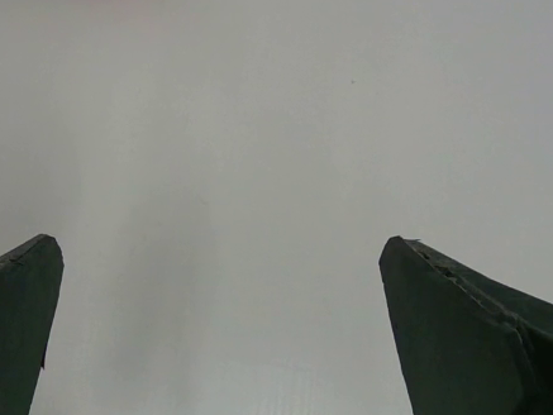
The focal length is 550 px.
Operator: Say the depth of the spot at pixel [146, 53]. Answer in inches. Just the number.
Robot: 13.5
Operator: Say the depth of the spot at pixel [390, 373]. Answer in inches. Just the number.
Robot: 13.7
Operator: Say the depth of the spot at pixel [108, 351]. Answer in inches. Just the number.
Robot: 11.3
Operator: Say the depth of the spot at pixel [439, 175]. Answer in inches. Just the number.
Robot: 16.2
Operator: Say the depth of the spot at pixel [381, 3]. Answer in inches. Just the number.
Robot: 17.3
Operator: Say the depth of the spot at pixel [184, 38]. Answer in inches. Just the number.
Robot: 14.1
